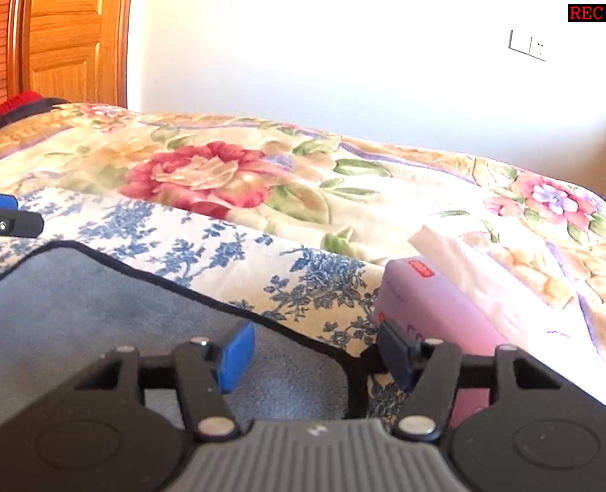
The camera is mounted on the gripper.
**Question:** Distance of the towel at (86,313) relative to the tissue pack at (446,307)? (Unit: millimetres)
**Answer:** 233 mm.

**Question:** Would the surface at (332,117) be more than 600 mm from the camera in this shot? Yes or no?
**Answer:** Yes.

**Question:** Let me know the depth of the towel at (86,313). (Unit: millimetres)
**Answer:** 203 mm.

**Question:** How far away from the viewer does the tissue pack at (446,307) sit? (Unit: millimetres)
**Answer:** 170 mm.

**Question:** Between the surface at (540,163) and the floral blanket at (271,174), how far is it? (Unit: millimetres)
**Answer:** 1238 mm.

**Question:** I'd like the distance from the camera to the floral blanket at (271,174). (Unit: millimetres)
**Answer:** 521 mm.

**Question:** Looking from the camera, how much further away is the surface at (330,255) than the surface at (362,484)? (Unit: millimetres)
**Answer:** 259 mm.

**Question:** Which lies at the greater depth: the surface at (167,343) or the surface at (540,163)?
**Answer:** The surface at (540,163).

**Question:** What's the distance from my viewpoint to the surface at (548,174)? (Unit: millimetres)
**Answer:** 1156 mm.

